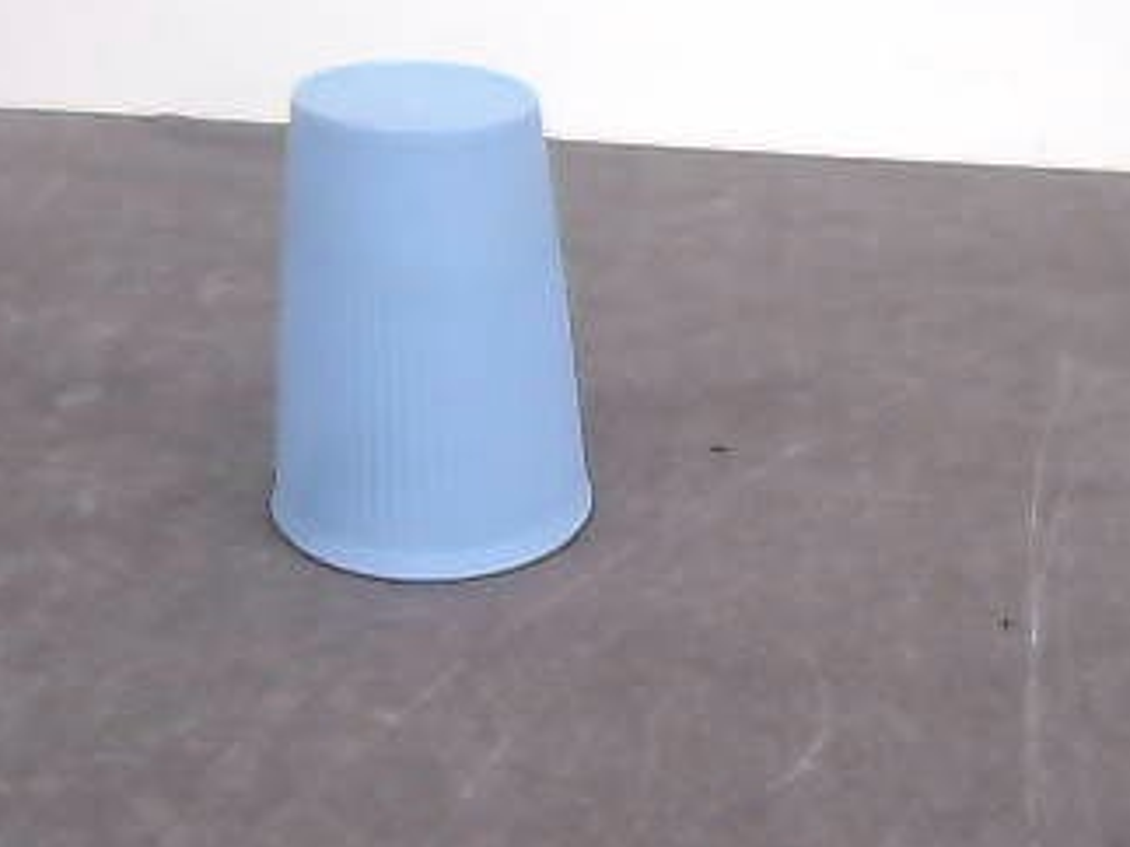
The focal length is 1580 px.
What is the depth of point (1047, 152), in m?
0.707
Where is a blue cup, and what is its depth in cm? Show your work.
Location: (425, 372)
Opposite edges: (430, 64), (430, 579)
Size in pixels = 579 − 64 = 515 px
Real size ≈ 12.3 cm
Distance = focal length × real size / size in pixels = 1580 × 12.3 / 515 = 37.7 cm
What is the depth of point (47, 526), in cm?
39.8
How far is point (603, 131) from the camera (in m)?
0.705
